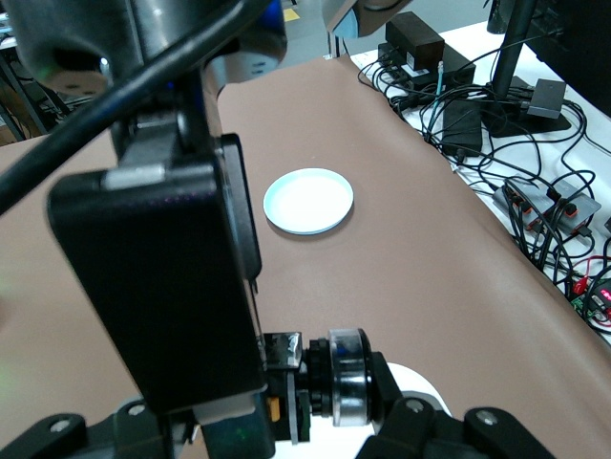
- the spot at pixel (453, 143) → the spot at pixel (422, 382) length (centimeters): 61.9
- nearest to cam (the switch seen at (571, 209)|the spot at pixel (82, 154)): switch seen at (571, 209)
- the spot at pixel (334, 238) distance from lens (centimeters): 72.1
- the spot at pixel (422, 382) depth (centimeters): 38.1
- the spot at pixel (452, 426) camera range (centimeters): 10.7
- farther from lens, the spot at pixel (453, 143) or the spot at pixel (489, 399): spot at pixel (453, 143)
- depth to the spot at pixel (95, 230) (centimeters): 6.7
